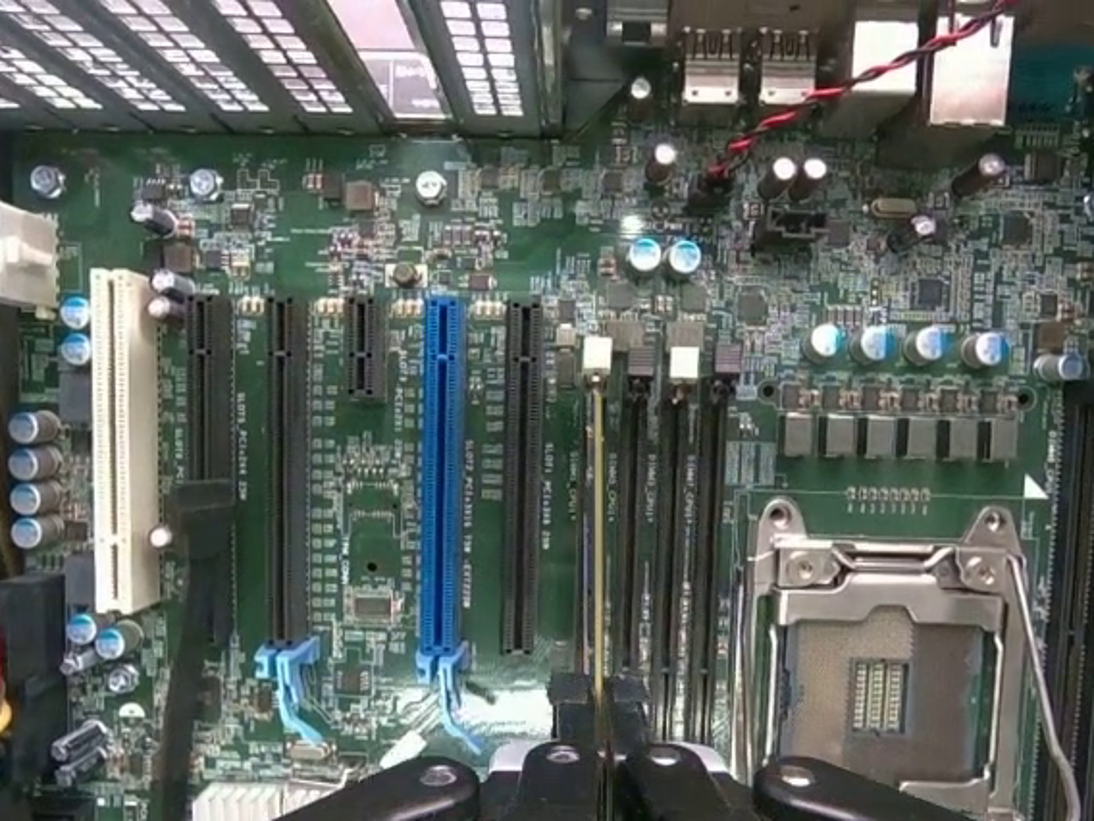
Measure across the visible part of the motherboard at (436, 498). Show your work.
True size ≈ 26.9 cm
Opposite edges: (49, 513), (1060, 476)
Apparent size = √((1060 - 49)² + (513 - 476)²) = 1012 px
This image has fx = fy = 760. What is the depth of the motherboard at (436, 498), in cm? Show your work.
Depth = focal length × true size / apparent size = 760 × 26.9 / 1012 = 20.2 cm
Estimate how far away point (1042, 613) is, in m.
0.198
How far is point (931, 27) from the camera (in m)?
0.164
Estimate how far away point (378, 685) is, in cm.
20.4
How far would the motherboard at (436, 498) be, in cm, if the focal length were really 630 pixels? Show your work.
Depth = focal length × true size / apparent size = 630 × 26.9 / 1012 = 16.7 cm
